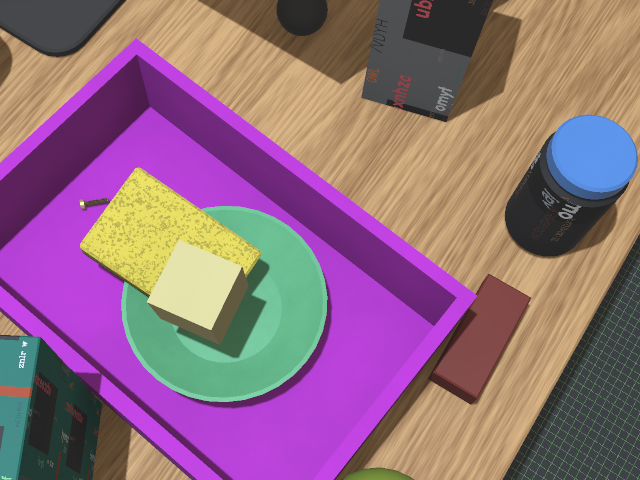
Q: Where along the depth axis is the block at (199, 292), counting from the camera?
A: 52.7 centimetres
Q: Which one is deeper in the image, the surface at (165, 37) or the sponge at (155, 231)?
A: The surface at (165, 37)
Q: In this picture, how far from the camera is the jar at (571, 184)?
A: 55.1 centimetres
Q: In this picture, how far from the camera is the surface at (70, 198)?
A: 64.7 centimetres
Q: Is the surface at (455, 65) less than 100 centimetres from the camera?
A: Yes
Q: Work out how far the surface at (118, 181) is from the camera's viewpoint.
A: 65.4 centimetres
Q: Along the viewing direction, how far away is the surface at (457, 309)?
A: 55.6 centimetres
